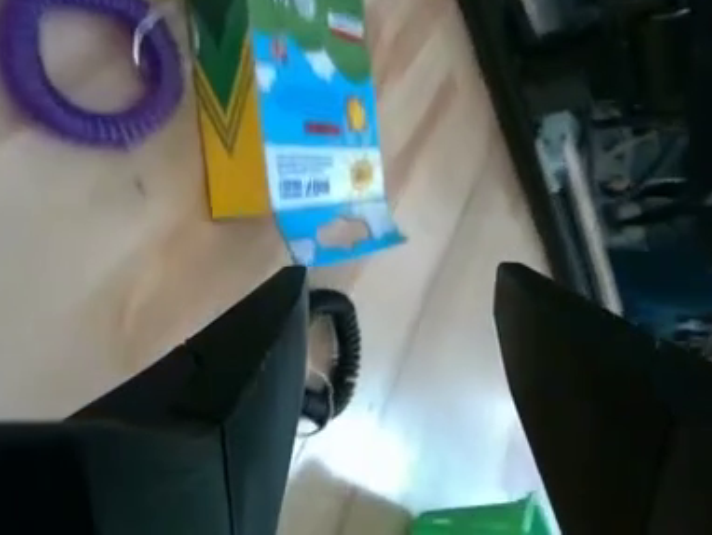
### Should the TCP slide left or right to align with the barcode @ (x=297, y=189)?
left

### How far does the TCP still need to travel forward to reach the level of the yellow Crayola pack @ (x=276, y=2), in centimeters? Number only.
11.3

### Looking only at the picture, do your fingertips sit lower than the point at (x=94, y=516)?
no

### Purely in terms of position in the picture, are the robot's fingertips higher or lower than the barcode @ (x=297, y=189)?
lower

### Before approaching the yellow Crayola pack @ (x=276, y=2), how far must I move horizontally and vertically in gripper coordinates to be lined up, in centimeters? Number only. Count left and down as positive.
(3.8, -4.5)

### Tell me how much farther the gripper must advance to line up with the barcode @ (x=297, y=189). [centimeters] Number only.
8.9

